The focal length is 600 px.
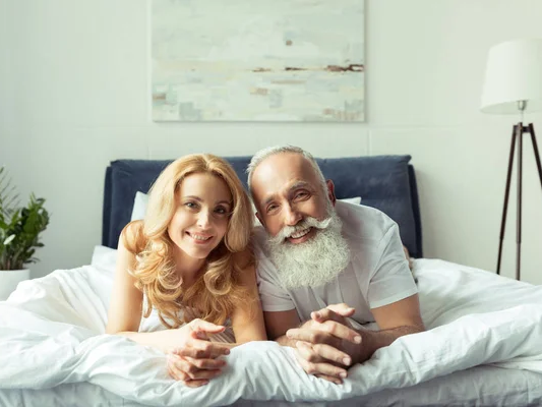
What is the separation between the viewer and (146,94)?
3590 millimetres

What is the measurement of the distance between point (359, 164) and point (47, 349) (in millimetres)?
2365

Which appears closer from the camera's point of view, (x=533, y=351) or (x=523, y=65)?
(x=533, y=351)

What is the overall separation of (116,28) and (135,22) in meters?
0.12

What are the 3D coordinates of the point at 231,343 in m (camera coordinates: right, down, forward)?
(-0.11, 0.40, 1.71)

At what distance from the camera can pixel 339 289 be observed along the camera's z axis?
187 cm

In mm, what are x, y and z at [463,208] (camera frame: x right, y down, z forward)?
(1199, 29, 3749)

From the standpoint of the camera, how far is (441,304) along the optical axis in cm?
210

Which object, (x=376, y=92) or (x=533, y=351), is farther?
(x=376, y=92)

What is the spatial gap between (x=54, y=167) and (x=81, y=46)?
29.3 inches

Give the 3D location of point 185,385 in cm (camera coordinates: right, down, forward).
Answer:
(-18, 39, 127)

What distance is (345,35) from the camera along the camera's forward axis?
3.64m

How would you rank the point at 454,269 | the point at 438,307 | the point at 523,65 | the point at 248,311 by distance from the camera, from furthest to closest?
the point at 523,65 → the point at 454,269 → the point at 438,307 → the point at 248,311

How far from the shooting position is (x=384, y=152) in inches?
146

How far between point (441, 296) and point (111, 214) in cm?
188

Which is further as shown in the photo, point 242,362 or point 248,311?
point 248,311

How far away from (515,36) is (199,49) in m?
1.94

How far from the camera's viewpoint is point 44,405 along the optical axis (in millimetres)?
1291

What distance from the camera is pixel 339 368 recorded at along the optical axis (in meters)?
1.31

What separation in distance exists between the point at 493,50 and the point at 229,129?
1562mm

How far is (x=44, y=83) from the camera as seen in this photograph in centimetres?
355

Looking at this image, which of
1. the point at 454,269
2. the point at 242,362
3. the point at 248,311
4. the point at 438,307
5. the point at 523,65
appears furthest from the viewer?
the point at 523,65

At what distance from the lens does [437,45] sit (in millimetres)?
3722
